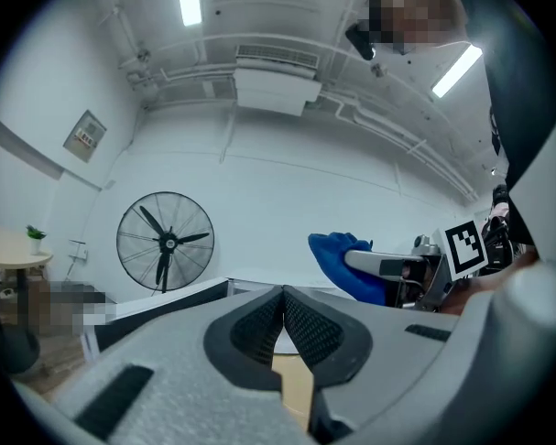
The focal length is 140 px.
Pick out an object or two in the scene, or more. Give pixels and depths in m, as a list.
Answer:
- cloth (333, 257): 0.193 m
- black pedestal fan (165, 240): 0.887 m

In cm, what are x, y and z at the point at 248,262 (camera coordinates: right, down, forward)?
(-28.5, 39.1, 131.3)

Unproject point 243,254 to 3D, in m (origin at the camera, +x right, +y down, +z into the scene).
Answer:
(-0.341, 0.312, 1.323)

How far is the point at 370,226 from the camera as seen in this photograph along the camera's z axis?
5.132 feet

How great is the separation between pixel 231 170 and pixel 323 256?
5.131 feet

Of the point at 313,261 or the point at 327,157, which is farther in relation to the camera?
the point at 327,157

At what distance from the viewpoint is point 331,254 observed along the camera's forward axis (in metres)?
0.197

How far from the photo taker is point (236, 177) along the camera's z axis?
1480mm

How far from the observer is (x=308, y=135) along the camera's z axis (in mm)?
1730

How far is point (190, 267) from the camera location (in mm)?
1041

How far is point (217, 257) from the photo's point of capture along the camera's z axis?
1.281 meters

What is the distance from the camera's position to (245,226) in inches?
54.41

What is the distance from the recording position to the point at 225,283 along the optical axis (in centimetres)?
36.5

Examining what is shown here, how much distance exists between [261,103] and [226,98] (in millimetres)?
685

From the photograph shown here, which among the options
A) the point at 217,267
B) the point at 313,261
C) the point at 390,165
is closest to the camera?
the point at 217,267

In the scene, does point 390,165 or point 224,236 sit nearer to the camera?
point 224,236

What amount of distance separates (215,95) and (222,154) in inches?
45.55

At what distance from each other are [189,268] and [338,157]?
217.5 centimetres
